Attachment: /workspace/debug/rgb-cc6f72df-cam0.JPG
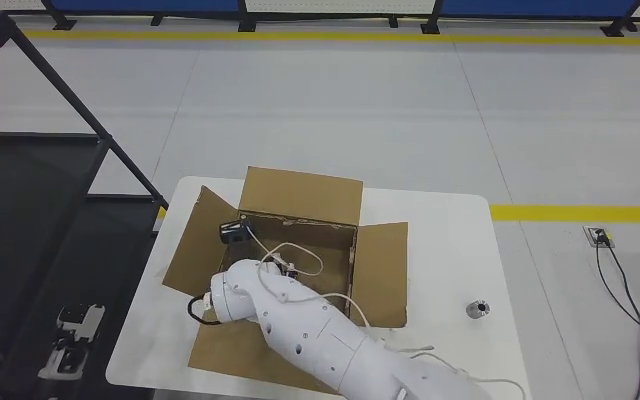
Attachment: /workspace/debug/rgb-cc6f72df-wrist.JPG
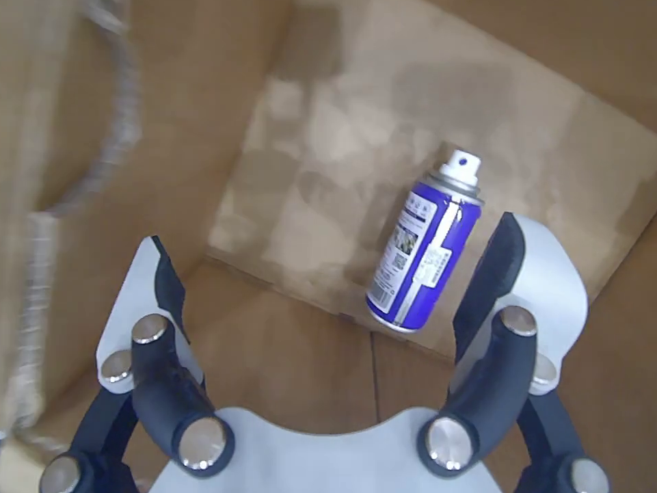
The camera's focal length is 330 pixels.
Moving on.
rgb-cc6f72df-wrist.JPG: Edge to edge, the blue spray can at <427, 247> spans 4.2 cm.
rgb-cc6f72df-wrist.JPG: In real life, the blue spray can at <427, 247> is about 11.7 cm long.
